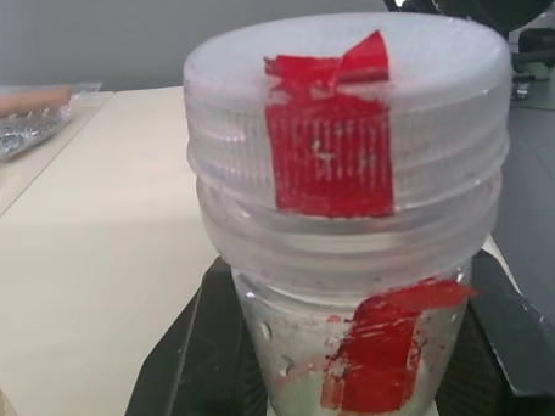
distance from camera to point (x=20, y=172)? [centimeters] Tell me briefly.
Looks like 47.6 cm.

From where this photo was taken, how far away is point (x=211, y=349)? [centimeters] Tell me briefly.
Around 6.1 cm.

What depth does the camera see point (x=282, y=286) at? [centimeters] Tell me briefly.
5.8 cm.

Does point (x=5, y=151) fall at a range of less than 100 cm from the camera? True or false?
True

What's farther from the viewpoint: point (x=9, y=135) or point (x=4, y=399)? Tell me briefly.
I'd go with point (x=9, y=135).

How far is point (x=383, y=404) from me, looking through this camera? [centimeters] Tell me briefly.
6.3 cm or so.

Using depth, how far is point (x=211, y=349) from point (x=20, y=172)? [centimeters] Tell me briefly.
Close to 48.4 cm.

